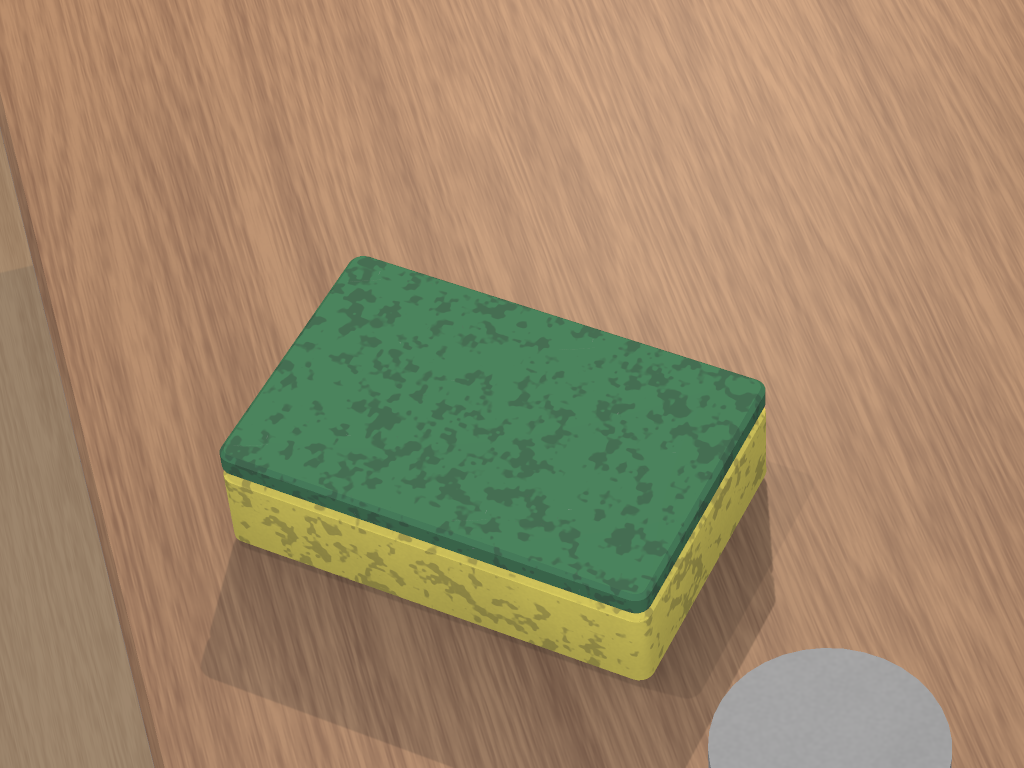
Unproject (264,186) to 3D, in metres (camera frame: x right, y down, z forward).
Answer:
(-0.059, -0.047, 0.830)

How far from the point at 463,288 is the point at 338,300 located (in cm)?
2.7

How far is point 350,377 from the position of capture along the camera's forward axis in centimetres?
74.8

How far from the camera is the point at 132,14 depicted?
0.87 m

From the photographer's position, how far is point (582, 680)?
0.73 m

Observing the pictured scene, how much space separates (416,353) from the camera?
0.75 metres

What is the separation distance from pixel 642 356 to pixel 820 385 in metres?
0.05

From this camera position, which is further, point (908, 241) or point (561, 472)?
point (908, 241)

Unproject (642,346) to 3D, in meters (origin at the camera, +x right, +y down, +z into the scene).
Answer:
(0.028, -0.008, 0.749)

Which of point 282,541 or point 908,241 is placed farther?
point 908,241

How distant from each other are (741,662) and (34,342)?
1.12m

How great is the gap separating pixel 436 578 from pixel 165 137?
0.17 m

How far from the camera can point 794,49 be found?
851mm

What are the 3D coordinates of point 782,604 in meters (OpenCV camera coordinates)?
(0.057, 0.046, 0.738)

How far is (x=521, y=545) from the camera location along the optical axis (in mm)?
715

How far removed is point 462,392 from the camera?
74.3 cm

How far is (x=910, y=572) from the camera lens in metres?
0.74

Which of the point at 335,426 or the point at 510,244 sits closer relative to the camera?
the point at 335,426

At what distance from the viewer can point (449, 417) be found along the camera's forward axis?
739 millimetres

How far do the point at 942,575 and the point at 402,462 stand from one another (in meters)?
0.12
